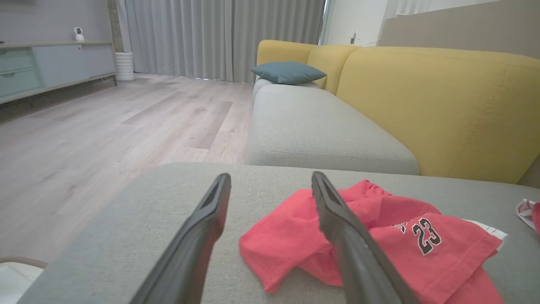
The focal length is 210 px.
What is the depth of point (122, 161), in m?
1.079
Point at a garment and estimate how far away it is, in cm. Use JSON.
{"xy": [437, 247], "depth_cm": 21.9}
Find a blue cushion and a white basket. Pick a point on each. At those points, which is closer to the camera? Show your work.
Blue cushion: pixel (291, 72), depth ≈ 161.6 cm
White basket: pixel (124, 57), depth ≈ 264.1 cm
Comparison: 161.6 < 264.1
Answer: blue cushion
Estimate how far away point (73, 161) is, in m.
1.030
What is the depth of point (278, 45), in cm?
263.3
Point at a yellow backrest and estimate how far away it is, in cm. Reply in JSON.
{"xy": [450, 98], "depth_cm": 62.1}
